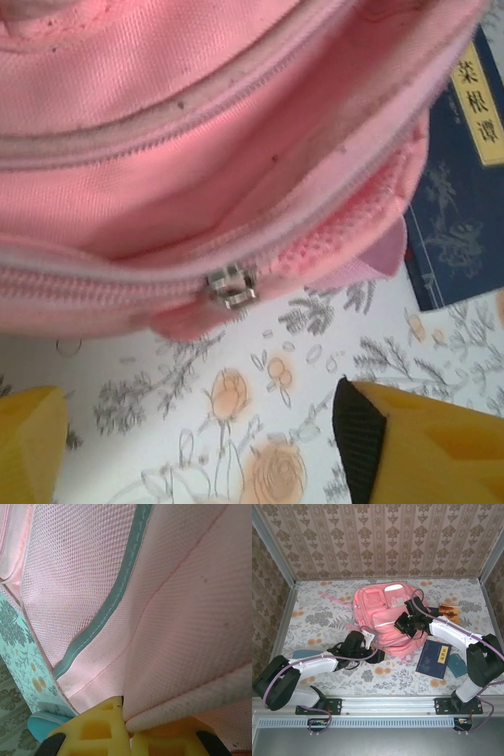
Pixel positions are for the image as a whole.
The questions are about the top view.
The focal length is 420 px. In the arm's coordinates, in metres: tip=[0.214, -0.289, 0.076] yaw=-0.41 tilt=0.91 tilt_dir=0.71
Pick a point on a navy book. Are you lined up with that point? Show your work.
Navy book: at (474, 203)
Going straight down, the gripper lands at: (115, 401)
Offset right in the image: about 0.221 m
Offset up in the image: about 0.111 m
Image right, in the arm's axes = (cos(yaw), sin(yaw)) = (cos(-0.41), sin(-0.41)) = (0.917, -0.399)
Image up, in the arm's axes = (-sin(yaw), cos(yaw)) = (0.399, 0.917)
Move = offset right * image right + offset up * image up = 0.221 * (0.917, -0.399) + 0.111 * (0.399, 0.917) = (0.247, 0.014) m
New position = tip + move = (0.214, -0.289) + (0.247, 0.014) = (0.461, -0.275) m
Distance to move = sqrt(0.247^2 + 0.014^2) = 0.247 m
Lined up (within 0.02 m)? 0.247 >= 0.02, so no
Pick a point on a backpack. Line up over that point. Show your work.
Backpack: at (169, 150)
Going straight down, the gripper lands at: (115, 401)
Offset right in the image: about -0.012 m, after correcting for the viewing angle (in raw pixels, the point is right of the landing spot)
Offset up in the image: about 0.057 m
Image right, in the arm's axes = (cos(yaw), sin(yaw)) = (cos(-0.41), sin(-0.41)) = (0.917, -0.399)
Image up, in the arm's axes = (-sin(yaw), cos(yaw)) = (0.399, 0.917)
Move = offset right * image right + offset up * image up = -0.012 * (0.917, -0.399) + 0.057 * (0.399, 0.917) = (0.012, 0.057) m
New position = tip + move = (0.214, -0.289) + (0.012, 0.057) = (0.226, -0.232) m
Distance to move = sqrt(0.012^2 + 0.057^2) = 0.058 m
Lined up before the move (within 0.02 m)? 0.058 >= 0.02, so no
